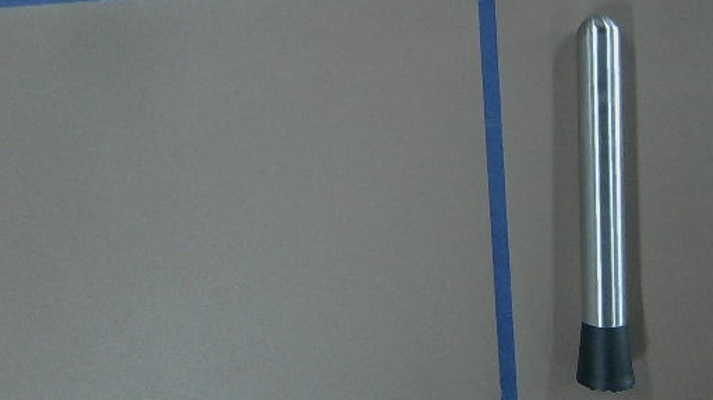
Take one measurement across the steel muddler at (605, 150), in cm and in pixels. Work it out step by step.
Actual size ≈ 21.0 cm
Opposite edges: (605, 16), (605, 390)
Size in pixels = 390 - 16 = 374 px
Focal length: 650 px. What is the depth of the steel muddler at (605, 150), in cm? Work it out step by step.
Depth = focal length * actual size / size in pixels = 650 * 21.0 / 374 = 36.5 cm
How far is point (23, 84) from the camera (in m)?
0.390
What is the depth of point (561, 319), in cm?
38.7
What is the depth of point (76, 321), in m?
0.397
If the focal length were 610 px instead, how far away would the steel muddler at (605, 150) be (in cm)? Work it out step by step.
Depth = focal length * actual size / size in pixels = 610 * 21.0 / 374 = 34.3 cm
